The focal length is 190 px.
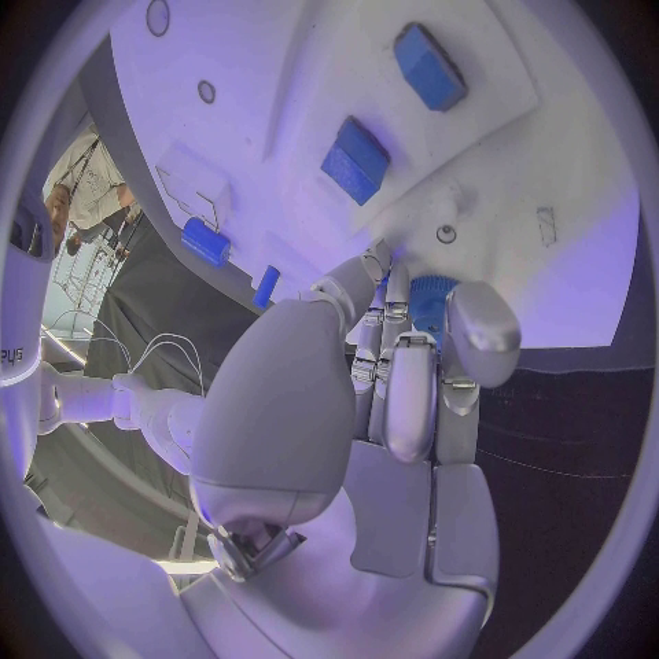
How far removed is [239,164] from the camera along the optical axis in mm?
101

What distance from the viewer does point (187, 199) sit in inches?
5.14

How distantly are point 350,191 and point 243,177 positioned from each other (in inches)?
3.98

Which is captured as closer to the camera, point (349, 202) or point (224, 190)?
point (349, 202)

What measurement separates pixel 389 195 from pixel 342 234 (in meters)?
0.051

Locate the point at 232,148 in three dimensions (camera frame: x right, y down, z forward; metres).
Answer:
(-0.064, -0.093, 0.087)

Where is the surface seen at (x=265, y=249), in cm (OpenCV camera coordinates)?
(-7.2, -7.1, 18.7)

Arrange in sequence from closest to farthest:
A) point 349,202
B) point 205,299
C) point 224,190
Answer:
point 349,202, point 224,190, point 205,299

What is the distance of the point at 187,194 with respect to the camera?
0.398ft

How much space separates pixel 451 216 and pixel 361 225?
5.2 cm

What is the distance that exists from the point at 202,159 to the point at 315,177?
0.104 m

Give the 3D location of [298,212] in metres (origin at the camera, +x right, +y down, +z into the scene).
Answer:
(-0.025, -0.069, 0.124)

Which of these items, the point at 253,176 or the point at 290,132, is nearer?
the point at 290,132

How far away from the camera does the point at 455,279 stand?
10.6 cm

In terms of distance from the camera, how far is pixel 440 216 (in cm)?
7.8

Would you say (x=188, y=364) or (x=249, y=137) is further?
(x=188, y=364)

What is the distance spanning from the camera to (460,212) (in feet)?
0.230

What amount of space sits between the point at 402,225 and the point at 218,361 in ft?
3.736

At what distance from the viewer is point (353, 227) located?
111 millimetres

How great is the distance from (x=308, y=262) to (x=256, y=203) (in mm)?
67

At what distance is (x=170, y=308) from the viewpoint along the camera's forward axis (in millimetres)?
846

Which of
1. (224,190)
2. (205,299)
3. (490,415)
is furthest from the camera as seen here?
(205,299)

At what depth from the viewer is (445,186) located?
0.213ft
